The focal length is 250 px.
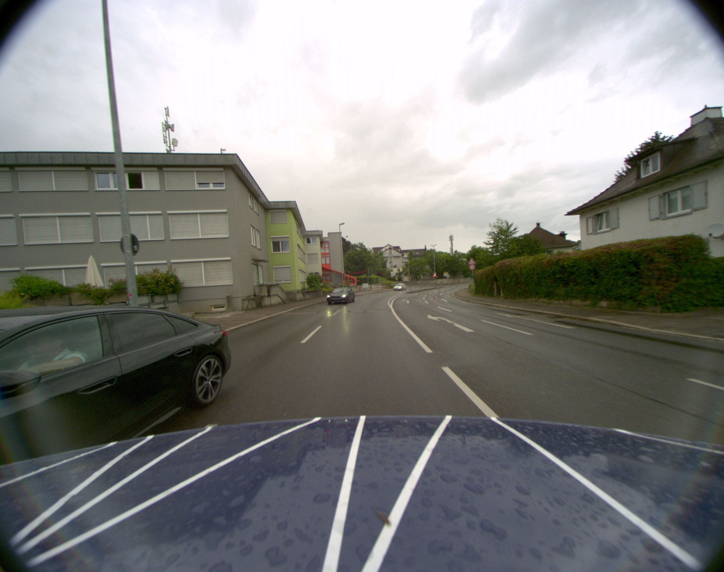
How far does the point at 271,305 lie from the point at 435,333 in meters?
16.5

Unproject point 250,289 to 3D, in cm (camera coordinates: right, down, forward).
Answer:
(-866, 7, 1948)

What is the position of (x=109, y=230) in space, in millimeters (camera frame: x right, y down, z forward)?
(-16115, -3701, 16136)

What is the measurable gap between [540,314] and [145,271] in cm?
2297

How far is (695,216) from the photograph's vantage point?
12326 mm

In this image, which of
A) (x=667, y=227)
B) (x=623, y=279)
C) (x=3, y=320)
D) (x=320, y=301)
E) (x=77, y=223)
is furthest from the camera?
(x=320, y=301)

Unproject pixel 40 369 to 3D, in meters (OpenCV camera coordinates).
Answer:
(-2.65, 0.66, 2.09)

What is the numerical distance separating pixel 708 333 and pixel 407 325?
8034mm

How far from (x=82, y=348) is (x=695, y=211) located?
70.4 ft

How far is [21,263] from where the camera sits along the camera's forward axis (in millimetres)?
15472

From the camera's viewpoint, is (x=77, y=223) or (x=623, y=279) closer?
(x=623, y=279)

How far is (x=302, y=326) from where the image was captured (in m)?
11.1

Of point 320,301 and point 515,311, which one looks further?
point 320,301

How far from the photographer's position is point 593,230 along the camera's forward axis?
18.3 m

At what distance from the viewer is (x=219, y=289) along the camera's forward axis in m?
17.1

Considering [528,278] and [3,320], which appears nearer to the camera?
[3,320]

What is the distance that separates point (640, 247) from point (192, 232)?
2278 centimetres

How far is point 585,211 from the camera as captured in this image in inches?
729

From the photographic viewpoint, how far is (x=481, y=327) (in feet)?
30.7

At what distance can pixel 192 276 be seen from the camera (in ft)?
55.6

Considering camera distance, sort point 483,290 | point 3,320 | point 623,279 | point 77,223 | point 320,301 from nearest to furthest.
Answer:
1. point 3,320
2. point 623,279
3. point 77,223
4. point 483,290
5. point 320,301

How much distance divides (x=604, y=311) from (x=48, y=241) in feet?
99.3

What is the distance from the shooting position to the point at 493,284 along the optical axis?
22.0m
